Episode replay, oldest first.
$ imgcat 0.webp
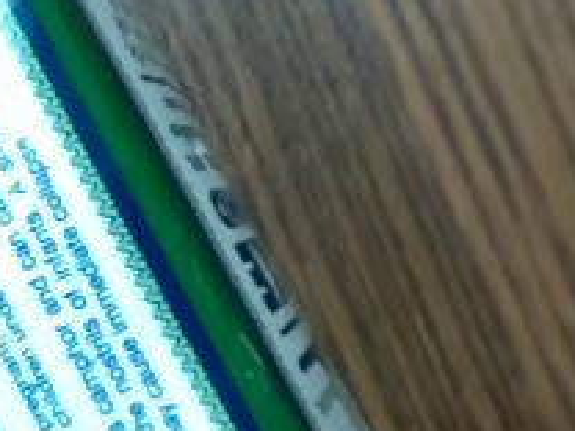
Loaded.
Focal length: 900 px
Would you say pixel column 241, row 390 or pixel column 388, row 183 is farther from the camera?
pixel column 388, row 183
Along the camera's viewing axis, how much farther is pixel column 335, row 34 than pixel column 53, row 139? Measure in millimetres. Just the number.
34
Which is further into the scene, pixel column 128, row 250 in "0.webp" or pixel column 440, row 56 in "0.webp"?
pixel column 440, row 56 in "0.webp"
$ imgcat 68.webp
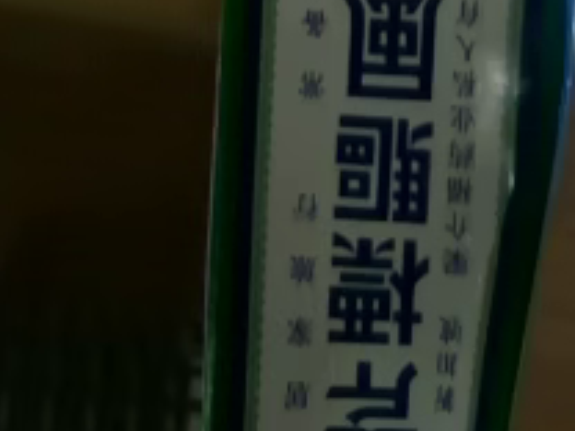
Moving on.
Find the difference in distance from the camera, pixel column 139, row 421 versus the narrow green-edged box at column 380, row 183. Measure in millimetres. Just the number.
450
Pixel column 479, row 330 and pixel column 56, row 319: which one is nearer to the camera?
pixel column 479, row 330
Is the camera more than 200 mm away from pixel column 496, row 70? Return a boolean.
false
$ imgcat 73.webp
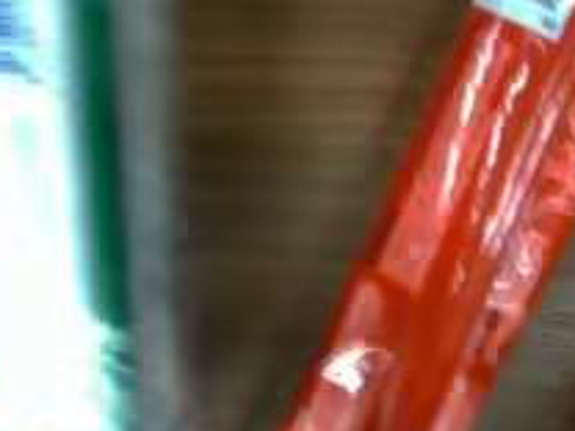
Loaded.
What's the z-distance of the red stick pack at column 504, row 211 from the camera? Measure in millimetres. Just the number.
133
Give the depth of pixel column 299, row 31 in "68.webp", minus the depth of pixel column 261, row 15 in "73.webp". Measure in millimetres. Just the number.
-66
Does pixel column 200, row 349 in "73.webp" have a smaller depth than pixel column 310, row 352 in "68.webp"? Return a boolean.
false
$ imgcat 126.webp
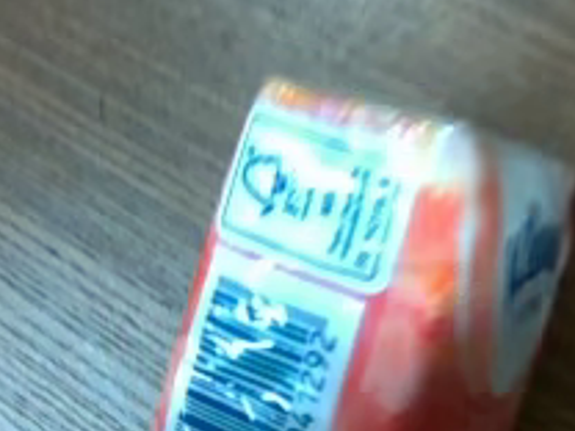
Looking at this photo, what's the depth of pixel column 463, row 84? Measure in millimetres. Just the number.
126
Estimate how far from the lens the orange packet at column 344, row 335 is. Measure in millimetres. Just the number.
77
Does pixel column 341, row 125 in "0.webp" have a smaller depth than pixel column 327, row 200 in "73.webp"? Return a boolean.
true
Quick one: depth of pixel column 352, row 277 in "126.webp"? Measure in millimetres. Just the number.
77
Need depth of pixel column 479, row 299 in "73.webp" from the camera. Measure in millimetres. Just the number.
137
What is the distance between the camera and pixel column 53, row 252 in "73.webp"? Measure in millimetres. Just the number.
114
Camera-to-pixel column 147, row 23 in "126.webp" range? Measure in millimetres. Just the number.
150
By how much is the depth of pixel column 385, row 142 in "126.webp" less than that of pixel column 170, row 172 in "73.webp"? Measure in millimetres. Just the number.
71
